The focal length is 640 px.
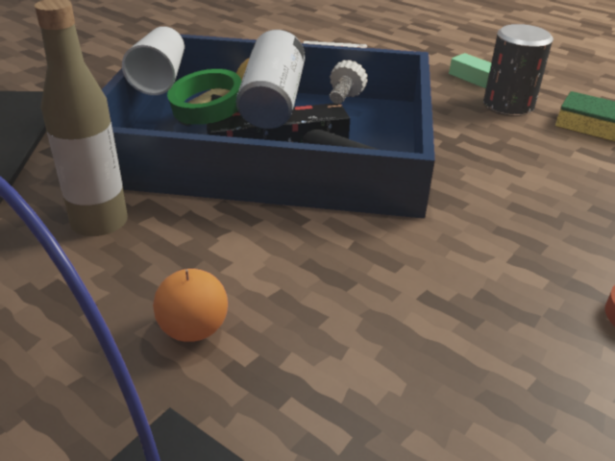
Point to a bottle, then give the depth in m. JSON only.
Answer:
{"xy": [79, 128], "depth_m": 0.590}

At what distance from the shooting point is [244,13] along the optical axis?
122.9cm

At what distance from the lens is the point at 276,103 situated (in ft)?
2.372

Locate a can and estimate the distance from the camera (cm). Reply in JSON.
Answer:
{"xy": [271, 80], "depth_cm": 71.2}

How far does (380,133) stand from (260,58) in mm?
200

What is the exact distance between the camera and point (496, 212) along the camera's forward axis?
0.718 metres

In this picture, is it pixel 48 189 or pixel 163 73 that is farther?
pixel 163 73

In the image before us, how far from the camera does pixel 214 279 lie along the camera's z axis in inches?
21.31

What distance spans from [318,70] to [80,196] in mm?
426

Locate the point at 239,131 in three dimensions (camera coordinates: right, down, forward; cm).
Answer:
(-8.3, -12.2, 77.8)

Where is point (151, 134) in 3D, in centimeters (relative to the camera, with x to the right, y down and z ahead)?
(-16.9, -10.4, 68.8)

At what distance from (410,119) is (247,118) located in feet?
0.853

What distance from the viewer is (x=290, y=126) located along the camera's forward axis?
0.792 m

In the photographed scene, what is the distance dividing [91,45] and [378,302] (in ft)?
2.475

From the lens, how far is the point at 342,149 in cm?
67.4

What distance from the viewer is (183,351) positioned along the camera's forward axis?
543 mm

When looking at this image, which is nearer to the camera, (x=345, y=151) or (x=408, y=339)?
(x=408, y=339)

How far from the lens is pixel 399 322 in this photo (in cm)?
57.7
